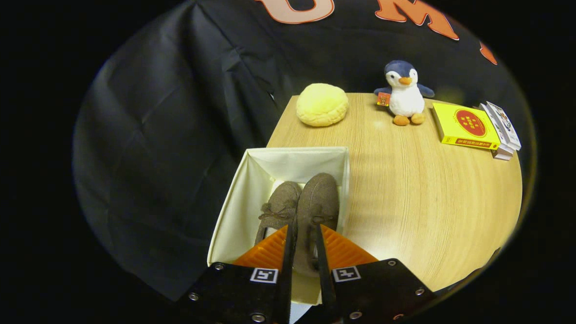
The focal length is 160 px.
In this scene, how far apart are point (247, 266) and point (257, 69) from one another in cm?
92.6

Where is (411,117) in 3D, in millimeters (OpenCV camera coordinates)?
(371, -159, 362)

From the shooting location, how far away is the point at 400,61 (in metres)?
0.270

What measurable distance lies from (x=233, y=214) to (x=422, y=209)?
1.333 feet

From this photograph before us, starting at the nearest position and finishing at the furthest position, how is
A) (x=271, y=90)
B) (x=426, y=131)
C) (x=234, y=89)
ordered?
1. (x=426, y=131)
2. (x=234, y=89)
3. (x=271, y=90)

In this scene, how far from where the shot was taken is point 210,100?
65.8cm

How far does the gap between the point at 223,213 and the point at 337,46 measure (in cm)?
75.1

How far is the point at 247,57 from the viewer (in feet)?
2.125

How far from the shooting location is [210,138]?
0.651 metres

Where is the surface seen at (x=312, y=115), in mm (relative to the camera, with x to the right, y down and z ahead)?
(70, -157, 443)

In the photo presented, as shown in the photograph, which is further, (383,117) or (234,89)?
(234,89)

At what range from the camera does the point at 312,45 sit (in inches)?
20.32

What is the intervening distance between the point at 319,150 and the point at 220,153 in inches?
23.15

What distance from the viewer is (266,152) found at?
292 mm

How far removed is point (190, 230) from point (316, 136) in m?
0.600

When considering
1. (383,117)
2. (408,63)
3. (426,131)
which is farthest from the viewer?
(383,117)

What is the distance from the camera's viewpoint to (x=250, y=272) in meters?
0.068

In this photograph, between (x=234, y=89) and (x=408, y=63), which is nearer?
(x=408, y=63)

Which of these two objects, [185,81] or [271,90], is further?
[271,90]

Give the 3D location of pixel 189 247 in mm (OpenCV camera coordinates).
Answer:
(-381, 363, 429)

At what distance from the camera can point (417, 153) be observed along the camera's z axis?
0.330 m

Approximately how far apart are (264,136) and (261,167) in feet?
2.368

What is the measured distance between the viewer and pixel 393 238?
24.9 cm
